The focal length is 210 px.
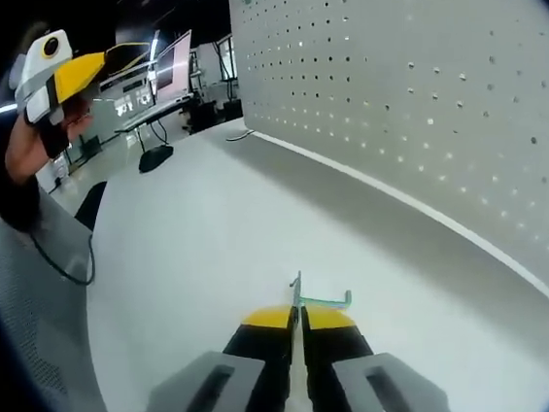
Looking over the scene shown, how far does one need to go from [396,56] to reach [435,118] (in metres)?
0.069

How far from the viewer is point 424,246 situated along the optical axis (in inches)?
6.02

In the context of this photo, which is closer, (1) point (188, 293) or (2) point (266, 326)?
(2) point (266, 326)

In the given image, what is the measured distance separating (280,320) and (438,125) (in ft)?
0.653

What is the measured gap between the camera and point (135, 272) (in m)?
0.178

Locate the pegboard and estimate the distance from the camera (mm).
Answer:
[438,96], 118 mm

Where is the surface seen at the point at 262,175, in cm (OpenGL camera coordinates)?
(-1.7, 4.4, -29.4)

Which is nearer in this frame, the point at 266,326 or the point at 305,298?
the point at 266,326

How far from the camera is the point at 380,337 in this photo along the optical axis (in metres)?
0.104

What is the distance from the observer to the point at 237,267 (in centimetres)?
17.3

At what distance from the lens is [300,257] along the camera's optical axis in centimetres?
17.3

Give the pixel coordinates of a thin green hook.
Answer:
(325, 302)

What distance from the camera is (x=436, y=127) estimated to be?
0.135m

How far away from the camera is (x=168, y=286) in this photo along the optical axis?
0.535 ft

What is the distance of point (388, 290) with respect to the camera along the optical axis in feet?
0.429

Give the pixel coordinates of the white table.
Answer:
[206,232]

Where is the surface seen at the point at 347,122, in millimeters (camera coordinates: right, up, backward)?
(87, 103, -226)

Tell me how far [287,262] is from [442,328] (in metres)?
0.141

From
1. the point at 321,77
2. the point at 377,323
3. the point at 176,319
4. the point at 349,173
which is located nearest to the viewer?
the point at 377,323

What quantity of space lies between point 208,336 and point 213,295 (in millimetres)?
36
